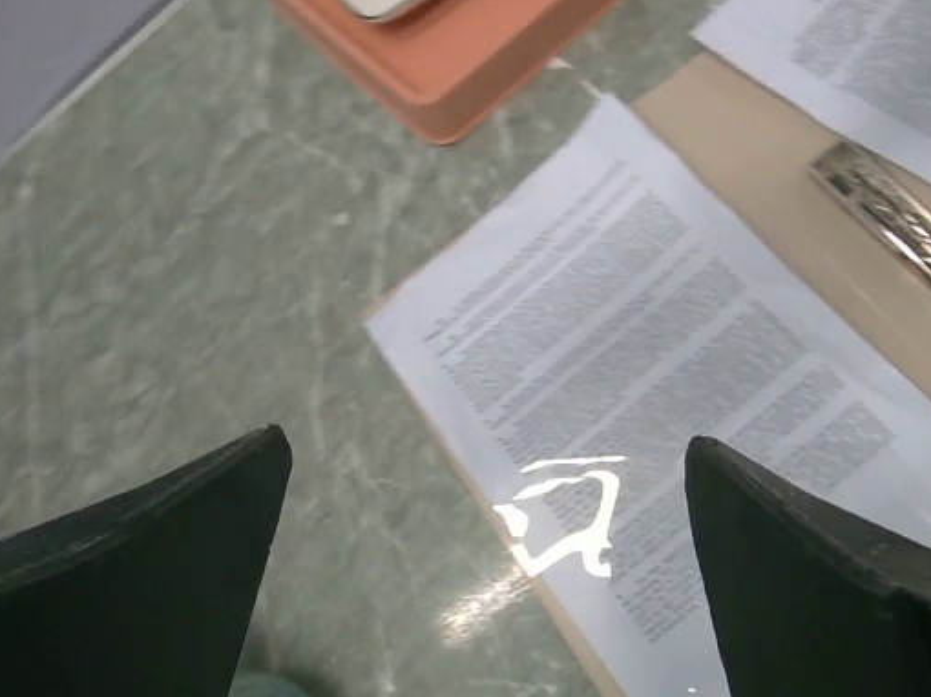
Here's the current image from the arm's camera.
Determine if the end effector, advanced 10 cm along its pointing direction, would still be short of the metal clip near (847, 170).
yes

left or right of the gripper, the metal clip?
Easy: right.

